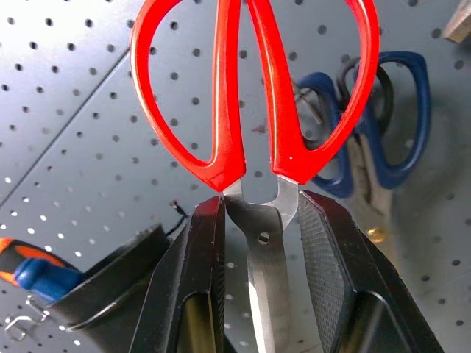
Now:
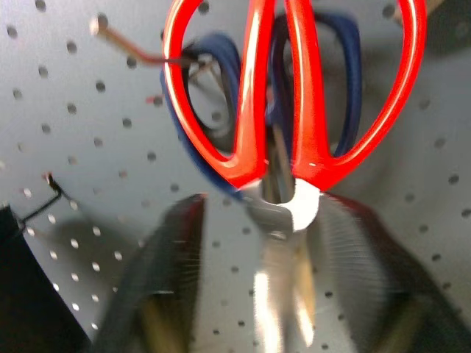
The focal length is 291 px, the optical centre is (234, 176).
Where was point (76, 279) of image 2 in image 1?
hidden
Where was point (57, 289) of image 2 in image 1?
hidden
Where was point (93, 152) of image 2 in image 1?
hidden
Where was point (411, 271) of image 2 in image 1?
on the gripper
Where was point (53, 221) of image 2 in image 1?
hidden
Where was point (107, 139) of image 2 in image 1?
hidden
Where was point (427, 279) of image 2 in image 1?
on the gripper
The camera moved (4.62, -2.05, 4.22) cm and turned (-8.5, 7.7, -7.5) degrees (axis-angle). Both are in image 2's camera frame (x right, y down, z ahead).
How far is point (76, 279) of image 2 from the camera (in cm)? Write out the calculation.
In image 1: hidden, so can't triangulate
Depth by eye ≈ 22.2 cm
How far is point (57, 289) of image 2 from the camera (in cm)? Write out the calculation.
In image 1: hidden, so can't triangulate
Depth by eye ≈ 22.6 cm
